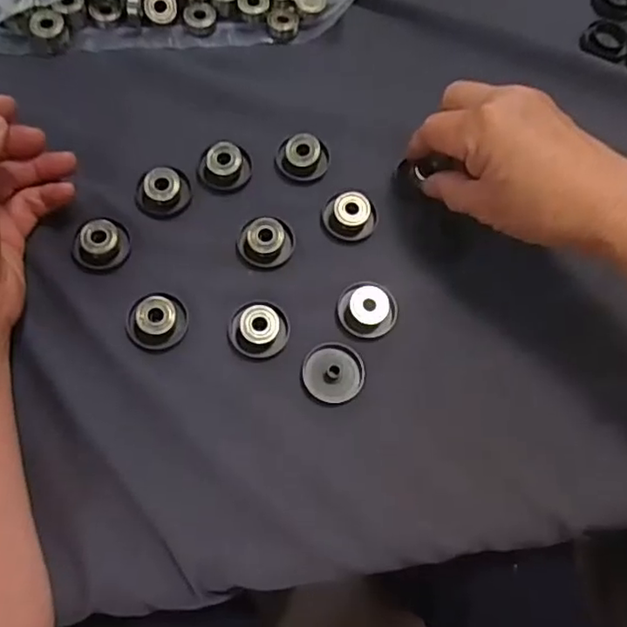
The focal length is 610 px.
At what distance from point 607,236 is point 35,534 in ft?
0.990

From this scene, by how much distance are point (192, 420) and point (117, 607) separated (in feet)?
0.316

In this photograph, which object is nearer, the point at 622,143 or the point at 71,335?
the point at 71,335

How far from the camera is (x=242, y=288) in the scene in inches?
13.91

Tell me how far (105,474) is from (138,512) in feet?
0.084

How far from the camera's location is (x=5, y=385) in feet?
0.978

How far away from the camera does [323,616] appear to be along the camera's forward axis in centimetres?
71.0

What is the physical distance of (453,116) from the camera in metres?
0.321

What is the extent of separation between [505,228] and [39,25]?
1.054 feet

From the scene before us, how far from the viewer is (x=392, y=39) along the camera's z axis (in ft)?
1.424

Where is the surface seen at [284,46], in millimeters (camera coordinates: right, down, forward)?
(-20, -182, 425)

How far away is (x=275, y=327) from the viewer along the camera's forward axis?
0.338 m

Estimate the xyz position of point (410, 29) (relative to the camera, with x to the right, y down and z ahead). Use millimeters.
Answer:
(67, -198, 436)

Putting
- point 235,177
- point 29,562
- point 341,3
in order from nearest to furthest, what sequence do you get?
point 29,562 < point 235,177 < point 341,3

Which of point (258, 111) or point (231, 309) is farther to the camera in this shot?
point (258, 111)

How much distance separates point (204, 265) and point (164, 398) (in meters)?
0.082

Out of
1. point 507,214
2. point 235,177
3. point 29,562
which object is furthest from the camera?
point 235,177

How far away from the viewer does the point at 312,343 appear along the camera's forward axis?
13.54 inches

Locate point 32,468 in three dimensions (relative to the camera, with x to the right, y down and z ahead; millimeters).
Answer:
(-142, 78, 304)

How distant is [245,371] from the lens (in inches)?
13.16

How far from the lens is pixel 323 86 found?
422mm

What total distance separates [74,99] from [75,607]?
297 mm

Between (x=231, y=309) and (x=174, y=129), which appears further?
(x=174, y=129)
